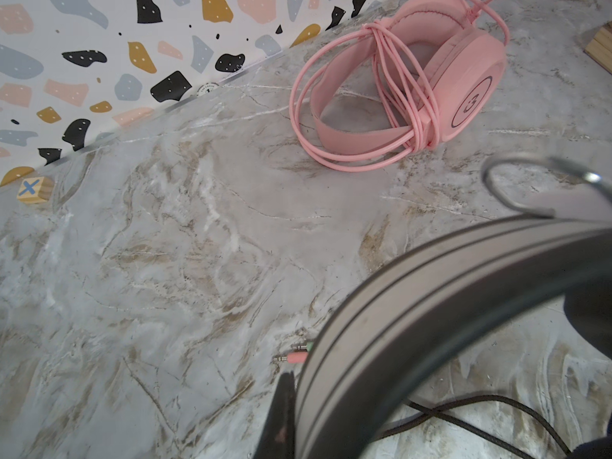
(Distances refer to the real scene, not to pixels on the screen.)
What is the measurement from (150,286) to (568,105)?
1.774 feet

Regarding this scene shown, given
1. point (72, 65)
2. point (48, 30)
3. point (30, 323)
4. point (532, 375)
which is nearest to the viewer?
point (532, 375)

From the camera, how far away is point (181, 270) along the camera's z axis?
0.964ft

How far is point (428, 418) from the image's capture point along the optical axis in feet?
0.705

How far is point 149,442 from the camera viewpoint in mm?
230

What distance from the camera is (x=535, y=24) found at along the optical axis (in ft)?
1.286

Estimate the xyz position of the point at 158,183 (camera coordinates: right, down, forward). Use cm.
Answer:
(-19.4, -5.5, 34.7)

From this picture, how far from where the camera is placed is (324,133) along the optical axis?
31.0 cm

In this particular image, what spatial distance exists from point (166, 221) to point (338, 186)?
21.3 centimetres

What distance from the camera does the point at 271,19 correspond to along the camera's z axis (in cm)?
41.7

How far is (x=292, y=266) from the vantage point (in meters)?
0.282

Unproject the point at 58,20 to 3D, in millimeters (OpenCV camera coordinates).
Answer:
(-280, -221, 310)

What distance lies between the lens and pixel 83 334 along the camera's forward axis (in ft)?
0.906

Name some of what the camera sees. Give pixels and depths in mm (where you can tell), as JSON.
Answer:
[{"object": "pink headset", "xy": [464, 78], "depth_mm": 249}, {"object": "green jack plug", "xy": [309, 346]}]

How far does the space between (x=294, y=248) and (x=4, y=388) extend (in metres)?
0.326

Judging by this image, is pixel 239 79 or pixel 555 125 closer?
pixel 555 125

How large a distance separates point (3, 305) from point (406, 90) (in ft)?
1.646

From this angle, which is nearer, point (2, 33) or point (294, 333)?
point (294, 333)
